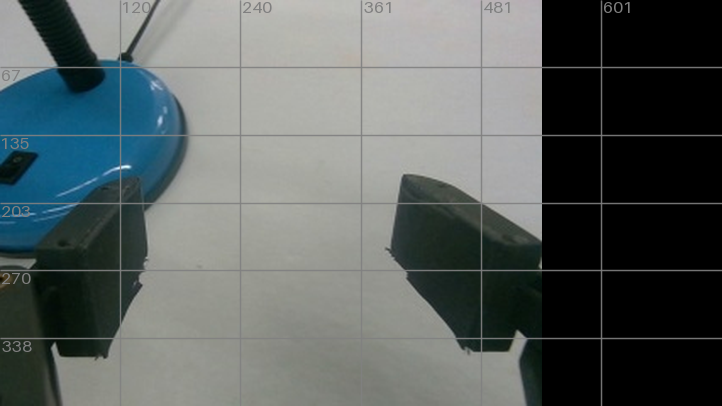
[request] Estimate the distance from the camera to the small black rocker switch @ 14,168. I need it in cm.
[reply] About 17.3 centimetres
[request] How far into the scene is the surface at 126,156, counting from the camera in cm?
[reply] About 17.8 centimetres
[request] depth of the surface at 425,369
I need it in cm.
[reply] About 13.4 centimetres
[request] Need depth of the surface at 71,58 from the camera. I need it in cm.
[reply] About 19.8 centimetres
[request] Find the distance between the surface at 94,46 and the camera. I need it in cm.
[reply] About 29.3 centimetres
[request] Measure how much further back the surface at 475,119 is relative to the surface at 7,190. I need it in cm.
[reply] About 4.4 centimetres
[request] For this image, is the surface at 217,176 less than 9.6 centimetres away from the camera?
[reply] No
